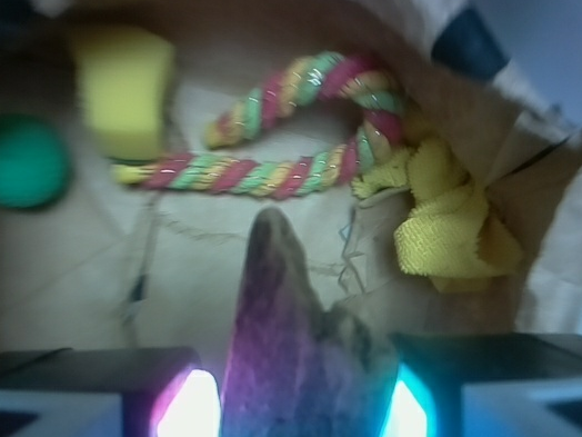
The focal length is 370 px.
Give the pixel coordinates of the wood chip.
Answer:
(288,357)

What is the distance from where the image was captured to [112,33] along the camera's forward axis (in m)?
0.144

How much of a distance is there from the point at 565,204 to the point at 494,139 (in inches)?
1.23

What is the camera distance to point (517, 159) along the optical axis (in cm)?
11.5

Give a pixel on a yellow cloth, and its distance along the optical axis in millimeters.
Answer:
(454,229), 158 millimeters

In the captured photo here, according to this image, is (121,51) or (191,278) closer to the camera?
(121,51)

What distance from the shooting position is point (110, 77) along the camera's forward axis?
142 mm

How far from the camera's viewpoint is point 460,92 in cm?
11.8

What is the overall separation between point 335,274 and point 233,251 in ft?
0.185

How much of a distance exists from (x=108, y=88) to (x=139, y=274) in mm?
88

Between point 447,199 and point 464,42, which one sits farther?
point 447,199

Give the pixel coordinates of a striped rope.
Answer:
[272,172]

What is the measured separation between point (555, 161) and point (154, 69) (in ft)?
0.473

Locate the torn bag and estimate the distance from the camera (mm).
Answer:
[72,280], 172 mm

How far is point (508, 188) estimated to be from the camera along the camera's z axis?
130 millimetres

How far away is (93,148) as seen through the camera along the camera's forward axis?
0.574 feet

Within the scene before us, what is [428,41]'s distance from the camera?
0.336ft

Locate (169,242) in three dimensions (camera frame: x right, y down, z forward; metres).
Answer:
(-0.062, 0.012, 0.183)

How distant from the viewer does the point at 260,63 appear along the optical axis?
177mm

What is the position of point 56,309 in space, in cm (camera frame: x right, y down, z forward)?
(-11.6, 4.5, 17.0)

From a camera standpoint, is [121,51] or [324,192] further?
[324,192]
